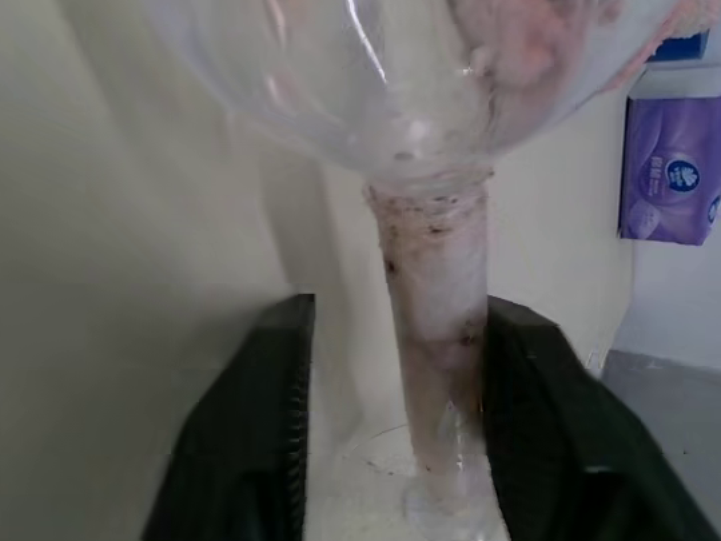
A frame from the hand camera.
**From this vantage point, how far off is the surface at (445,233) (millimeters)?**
~73 millimeters

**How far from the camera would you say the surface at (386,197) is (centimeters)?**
~7.2 centimeters

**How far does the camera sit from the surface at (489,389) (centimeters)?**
~8.6 centimeters

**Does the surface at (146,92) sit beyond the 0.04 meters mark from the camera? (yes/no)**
yes

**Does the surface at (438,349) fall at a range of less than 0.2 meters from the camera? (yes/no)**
yes

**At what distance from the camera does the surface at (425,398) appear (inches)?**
~3.5 inches

